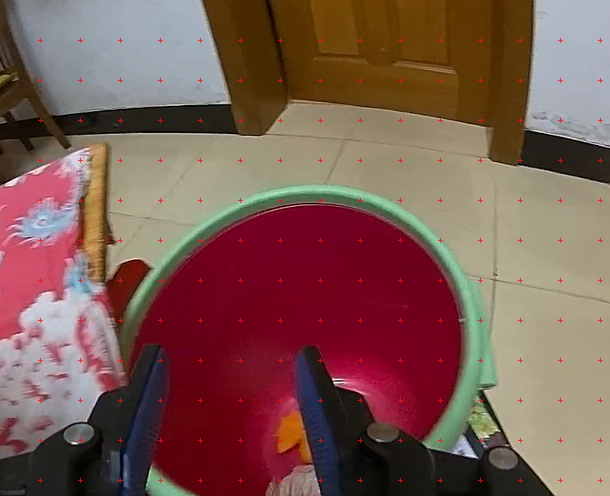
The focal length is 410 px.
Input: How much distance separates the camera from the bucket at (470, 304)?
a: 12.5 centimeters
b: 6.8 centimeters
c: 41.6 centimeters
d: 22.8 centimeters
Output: d
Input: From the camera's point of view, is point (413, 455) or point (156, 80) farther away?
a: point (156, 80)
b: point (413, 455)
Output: a
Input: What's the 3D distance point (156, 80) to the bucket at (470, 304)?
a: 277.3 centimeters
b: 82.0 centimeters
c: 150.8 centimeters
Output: c
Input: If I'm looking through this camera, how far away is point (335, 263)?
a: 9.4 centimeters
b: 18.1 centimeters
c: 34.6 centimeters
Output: c
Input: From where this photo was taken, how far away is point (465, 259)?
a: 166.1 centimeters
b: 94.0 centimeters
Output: b
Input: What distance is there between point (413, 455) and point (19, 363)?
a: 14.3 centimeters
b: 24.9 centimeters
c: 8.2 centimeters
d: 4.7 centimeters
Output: b
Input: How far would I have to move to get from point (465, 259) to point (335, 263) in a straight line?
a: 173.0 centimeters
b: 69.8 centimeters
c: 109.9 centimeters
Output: b
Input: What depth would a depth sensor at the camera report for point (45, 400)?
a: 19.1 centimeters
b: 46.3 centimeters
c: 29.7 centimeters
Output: a
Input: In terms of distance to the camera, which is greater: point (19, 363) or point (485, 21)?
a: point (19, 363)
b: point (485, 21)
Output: b
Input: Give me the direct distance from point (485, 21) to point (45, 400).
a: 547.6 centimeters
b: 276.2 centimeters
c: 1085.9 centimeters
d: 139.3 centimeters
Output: d
